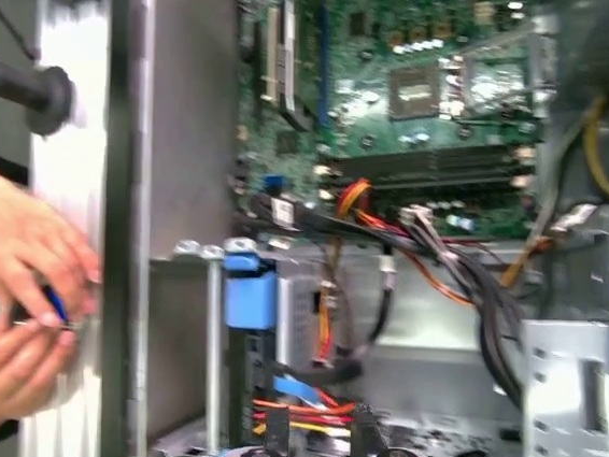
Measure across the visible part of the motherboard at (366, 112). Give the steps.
Physical span ≈ 24.4 cm
Endpoints: (239, 110), (535, 115)
Apparent span = √((535 − 239)² + (115 − 110)²) = 296 px
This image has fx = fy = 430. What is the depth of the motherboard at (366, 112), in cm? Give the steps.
Distance = focal length × physical span ÷ apparent span = 430 × 24.4 ÷ 296 = 35.4 cm
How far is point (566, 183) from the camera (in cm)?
30.4
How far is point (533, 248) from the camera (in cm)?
28.7
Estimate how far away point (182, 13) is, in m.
0.309
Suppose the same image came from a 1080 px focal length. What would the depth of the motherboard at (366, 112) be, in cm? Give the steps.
Distance = focal length × physical span ÷ apparent span = 1080 × 24.4 ÷ 296 = 89.0 cm
